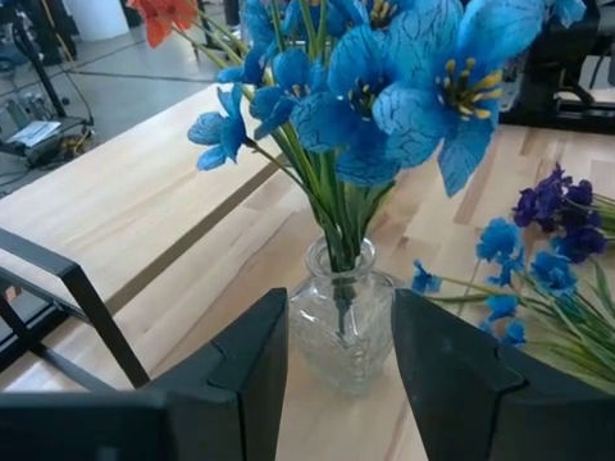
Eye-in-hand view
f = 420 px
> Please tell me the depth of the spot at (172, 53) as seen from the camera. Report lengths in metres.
about 4.619 metres
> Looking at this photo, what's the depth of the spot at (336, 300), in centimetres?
about 26.1 centimetres
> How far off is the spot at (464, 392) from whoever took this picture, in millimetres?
about 68 millimetres
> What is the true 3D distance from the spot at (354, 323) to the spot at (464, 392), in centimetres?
about 19.6 centimetres
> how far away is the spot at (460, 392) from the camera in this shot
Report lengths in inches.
about 2.7 inches
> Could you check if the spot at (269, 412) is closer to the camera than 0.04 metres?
no
